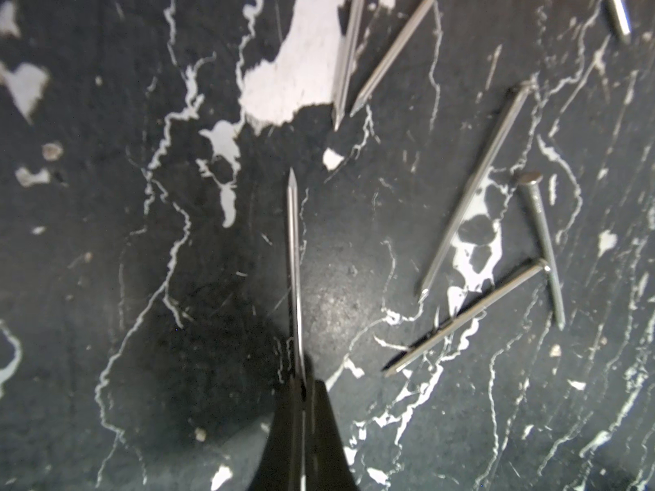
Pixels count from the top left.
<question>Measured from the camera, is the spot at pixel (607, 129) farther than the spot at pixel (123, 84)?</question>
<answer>yes</answer>
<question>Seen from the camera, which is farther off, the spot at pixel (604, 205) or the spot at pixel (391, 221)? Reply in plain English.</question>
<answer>My answer is the spot at pixel (604, 205).</answer>
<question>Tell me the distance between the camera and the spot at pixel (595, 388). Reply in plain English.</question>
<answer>15.0 cm from the camera.</answer>
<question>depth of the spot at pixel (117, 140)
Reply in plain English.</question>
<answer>Approximately 5.9 cm.</answer>
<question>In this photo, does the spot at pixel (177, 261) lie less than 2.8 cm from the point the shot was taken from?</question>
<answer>no</answer>
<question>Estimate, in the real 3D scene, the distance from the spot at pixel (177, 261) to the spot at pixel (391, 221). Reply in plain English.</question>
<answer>My estimate is 6.4 cm.</answer>
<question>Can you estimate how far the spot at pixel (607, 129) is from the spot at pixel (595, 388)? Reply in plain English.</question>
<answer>It's about 11.9 cm.</answer>
